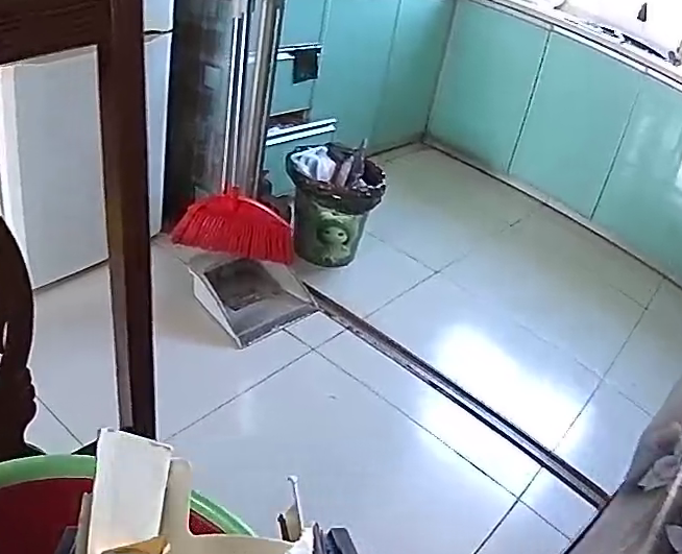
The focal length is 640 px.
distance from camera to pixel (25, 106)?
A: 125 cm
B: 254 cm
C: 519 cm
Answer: A
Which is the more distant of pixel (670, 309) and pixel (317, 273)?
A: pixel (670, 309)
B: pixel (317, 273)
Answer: A
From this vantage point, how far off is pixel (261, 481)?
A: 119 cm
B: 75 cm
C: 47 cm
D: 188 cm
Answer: A
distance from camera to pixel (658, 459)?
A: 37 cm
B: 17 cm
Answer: A
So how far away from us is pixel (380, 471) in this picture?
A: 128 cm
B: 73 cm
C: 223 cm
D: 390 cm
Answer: A
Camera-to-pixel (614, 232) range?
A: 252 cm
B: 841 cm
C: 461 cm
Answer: A
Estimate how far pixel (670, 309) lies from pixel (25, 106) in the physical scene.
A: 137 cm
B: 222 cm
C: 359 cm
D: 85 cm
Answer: B
